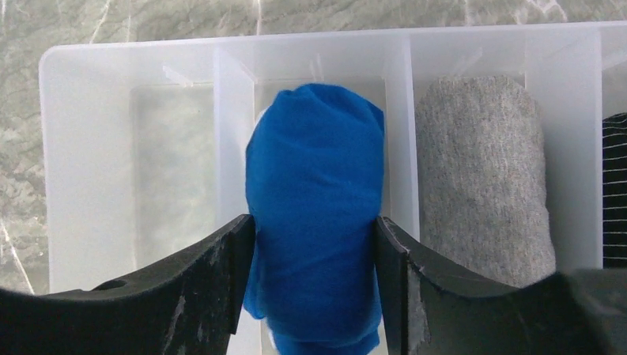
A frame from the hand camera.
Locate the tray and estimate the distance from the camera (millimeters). (x=88, y=111), 163 millimetres
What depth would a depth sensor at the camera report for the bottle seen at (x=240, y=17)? not in the image
